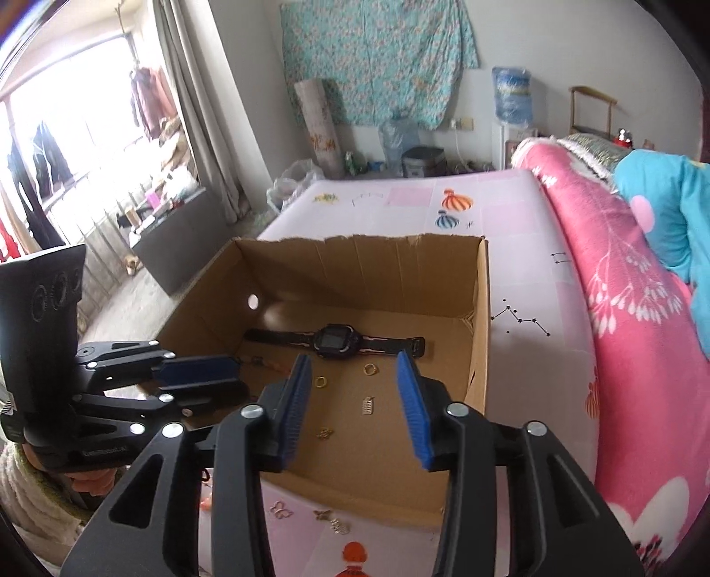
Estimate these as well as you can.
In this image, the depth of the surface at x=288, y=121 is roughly 167 centimeters.
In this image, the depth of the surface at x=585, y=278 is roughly 27 centimeters.
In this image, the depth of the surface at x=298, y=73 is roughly 150 centimeters.
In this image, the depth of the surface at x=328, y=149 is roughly 175 centimeters.
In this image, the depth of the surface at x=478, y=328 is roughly 22 centimeters.
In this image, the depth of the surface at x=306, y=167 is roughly 171 centimeters.
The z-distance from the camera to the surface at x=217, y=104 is 126 centimeters.
